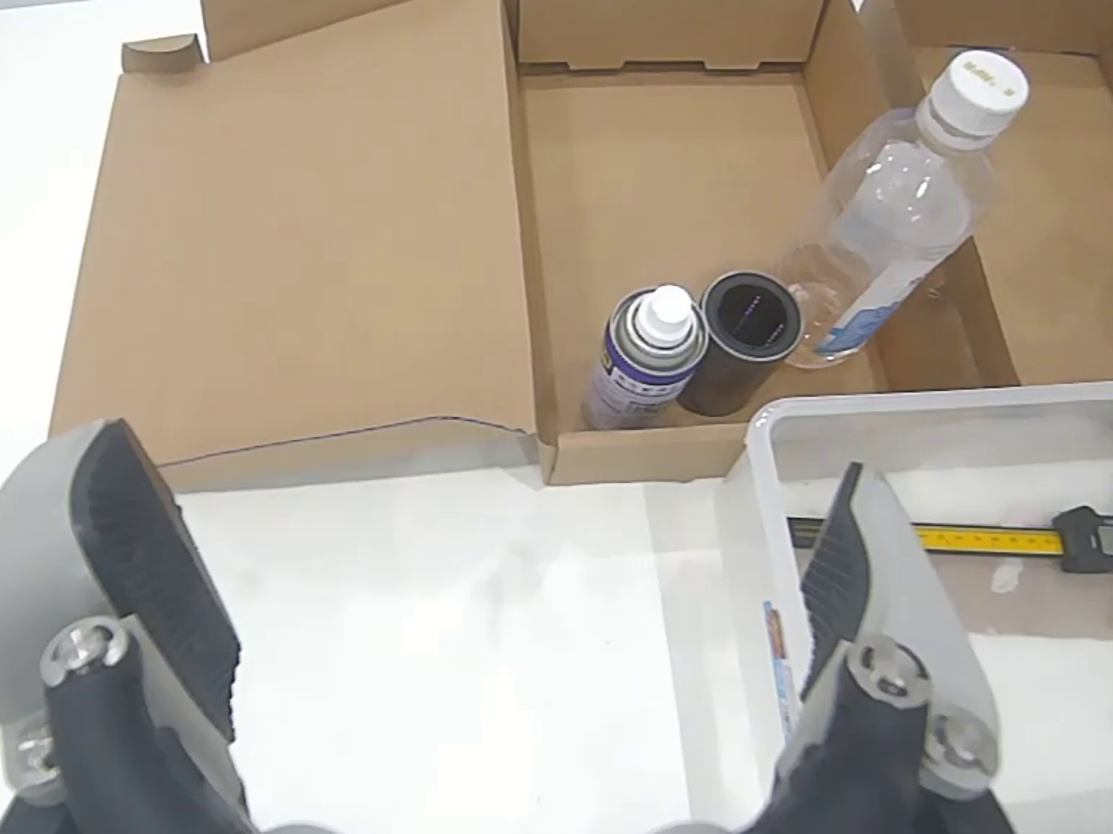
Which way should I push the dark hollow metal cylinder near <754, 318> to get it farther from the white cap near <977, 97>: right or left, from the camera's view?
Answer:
left
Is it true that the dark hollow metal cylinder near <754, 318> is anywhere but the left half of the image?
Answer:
yes
